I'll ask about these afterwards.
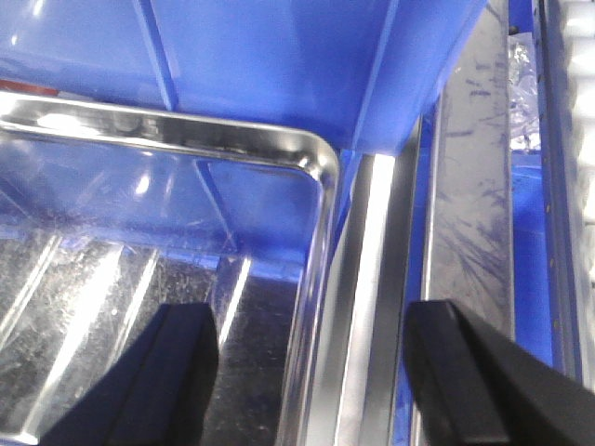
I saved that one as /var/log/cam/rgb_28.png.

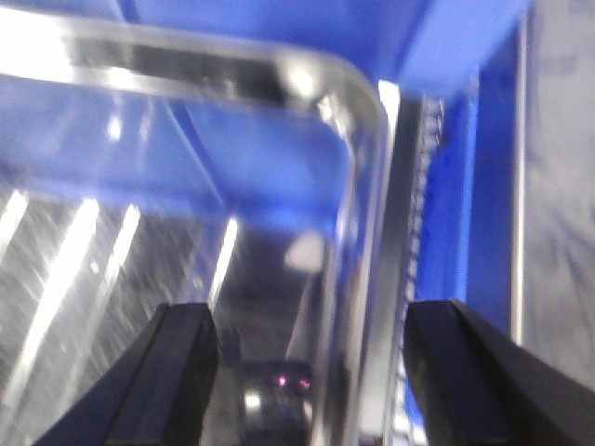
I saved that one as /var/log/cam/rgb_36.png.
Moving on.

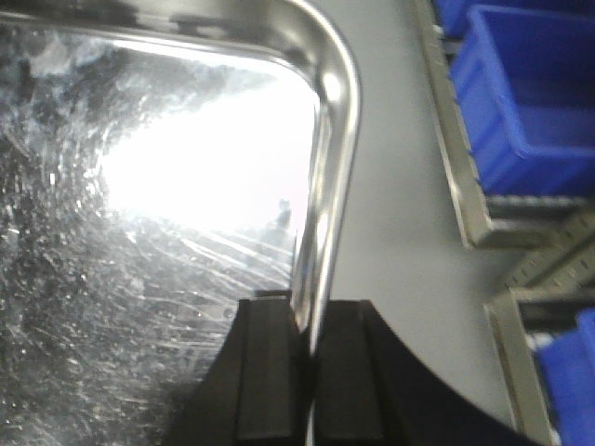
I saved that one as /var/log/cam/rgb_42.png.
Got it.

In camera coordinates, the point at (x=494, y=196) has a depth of 94 cm.
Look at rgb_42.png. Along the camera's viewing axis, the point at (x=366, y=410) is 8 cm out.
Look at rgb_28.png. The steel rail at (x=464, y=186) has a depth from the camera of 22 cm.
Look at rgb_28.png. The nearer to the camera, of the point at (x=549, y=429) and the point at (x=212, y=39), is the point at (x=549, y=429).
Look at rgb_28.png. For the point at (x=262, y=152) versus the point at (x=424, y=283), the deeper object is the point at (x=262, y=152).
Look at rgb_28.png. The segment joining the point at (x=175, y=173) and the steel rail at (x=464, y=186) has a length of 16 cm.
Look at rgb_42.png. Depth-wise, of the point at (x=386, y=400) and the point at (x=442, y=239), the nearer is the point at (x=386, y=400).
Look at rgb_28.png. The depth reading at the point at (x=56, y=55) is 23 cm.
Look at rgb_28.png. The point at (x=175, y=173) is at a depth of 27 cm.
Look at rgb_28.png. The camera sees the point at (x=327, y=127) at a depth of 24 cm.
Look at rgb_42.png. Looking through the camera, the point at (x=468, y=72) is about 98 cm away.
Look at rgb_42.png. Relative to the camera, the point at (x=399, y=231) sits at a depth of 101 cm.
